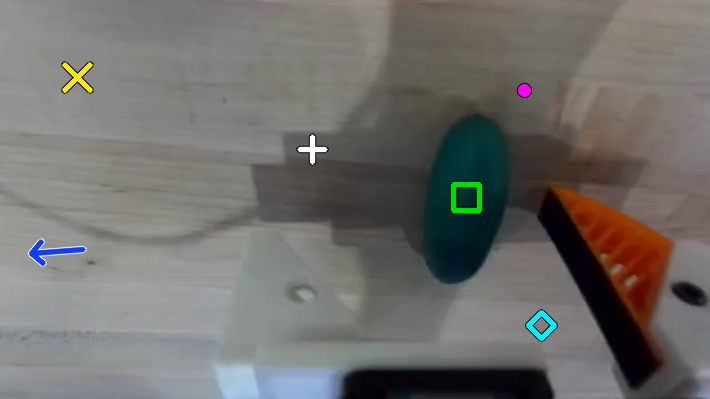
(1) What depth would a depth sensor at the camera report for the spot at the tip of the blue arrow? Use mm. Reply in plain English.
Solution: In this image, the depth of the spot at the tip of the blue arrow is roughly 193 millimeters.
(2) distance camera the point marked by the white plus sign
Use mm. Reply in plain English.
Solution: In this image, the depth of the point marked by the white plus sign is roughly 170 millimeters.
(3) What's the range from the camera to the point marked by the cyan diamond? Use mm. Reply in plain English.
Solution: The camera sees the point marked by the cyan diamond at a depth of 239 millimeters.
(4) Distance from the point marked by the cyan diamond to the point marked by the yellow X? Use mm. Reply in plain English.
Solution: The segment joining the point marked by the yellow X and the point marked by the cyan diamond has a length of 261 millimeters.
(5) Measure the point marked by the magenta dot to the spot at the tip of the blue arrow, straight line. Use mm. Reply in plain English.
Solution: The 3D distance between the point marked by the magenta dot and the spot at the tip of the blue arrow comes to 234 millimeters.
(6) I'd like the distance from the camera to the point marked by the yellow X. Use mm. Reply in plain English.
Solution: The camera is separated from the point marked by the yellow X by 150 millimeters.
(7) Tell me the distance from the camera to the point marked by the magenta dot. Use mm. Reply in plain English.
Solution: The point marked by the magenta dot sits 161 millimeters from the camera.
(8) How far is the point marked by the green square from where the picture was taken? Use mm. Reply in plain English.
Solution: The depth of the point marked by the green square is 149 millimeters.
